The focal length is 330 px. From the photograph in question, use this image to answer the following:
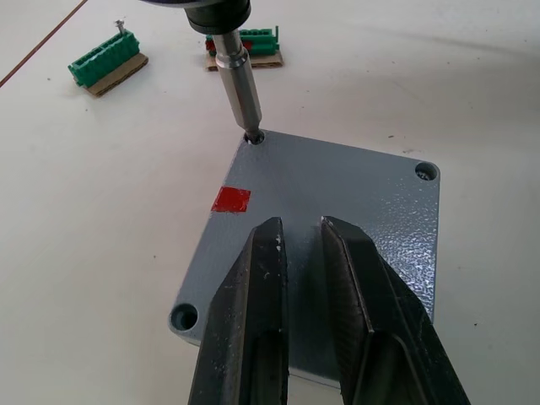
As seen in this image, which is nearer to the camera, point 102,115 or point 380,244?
point 380,244

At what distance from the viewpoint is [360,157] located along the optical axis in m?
0.117

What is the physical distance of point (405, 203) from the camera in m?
0.106

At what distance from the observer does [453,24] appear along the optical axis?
235mm

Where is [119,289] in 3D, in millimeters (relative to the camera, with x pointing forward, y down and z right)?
(152, 40, -70)

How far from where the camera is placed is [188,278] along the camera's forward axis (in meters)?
0.095

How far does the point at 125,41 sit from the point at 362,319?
230 millimetres

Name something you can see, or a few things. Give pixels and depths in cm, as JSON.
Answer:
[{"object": "lid", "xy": [337, 186], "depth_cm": 11.1}]

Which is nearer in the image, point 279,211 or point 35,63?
point 279,211

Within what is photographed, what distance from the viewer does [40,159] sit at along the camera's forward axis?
0.635 ft

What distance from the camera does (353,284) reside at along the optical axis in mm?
67

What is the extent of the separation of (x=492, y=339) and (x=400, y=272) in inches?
2.87

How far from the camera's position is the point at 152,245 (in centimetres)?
16.2

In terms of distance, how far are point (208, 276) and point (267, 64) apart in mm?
170

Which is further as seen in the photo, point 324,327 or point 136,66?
point 136,66

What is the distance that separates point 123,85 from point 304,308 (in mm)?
203

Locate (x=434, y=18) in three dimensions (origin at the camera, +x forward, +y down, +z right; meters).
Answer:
(0.239, -0.134, 0.119)

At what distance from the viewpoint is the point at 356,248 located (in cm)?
8.0
